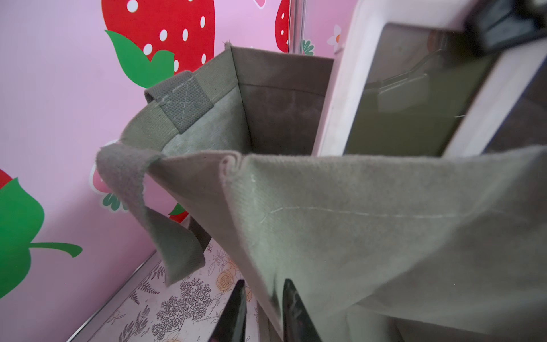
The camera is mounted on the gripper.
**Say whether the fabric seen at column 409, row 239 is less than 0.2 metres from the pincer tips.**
yes

